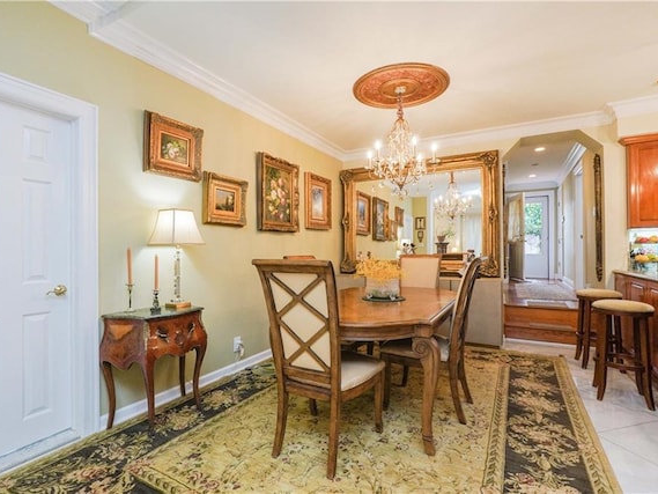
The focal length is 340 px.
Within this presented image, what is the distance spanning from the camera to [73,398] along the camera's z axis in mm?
2054

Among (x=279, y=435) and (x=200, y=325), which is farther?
(x=200, y=325)

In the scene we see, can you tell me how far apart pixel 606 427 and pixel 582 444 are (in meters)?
0.37

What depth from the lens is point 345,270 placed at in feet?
16.7

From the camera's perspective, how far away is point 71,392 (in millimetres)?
2062

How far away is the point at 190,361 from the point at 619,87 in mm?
4527

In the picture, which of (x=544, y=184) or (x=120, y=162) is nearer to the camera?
(x=120, y=162)

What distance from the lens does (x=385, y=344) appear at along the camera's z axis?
235 cm

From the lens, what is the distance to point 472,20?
85.2 inches

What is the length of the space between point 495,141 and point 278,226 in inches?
114

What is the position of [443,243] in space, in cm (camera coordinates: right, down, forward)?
(163, -5, 482)

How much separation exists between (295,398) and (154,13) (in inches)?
110

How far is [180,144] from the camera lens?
2.64 m

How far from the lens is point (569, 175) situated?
6720mm

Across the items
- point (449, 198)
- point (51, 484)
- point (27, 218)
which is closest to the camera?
point (51, 484)

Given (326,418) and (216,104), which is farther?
(216,104)

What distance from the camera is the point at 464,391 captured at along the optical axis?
8.09ft

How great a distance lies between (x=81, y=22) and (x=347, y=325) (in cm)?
244

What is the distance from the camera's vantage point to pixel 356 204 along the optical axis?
514 centimetres

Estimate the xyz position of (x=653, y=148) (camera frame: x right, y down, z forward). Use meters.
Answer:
(3.25, -0.98, 3.41)

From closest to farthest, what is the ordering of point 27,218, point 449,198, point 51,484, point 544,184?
1. point 51,484
2. point 27,218
3. point 449,198
4. point 544,184

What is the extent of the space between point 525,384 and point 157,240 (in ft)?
10.1

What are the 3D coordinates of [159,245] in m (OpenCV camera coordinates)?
(-1.25, -0.01, 2.47)
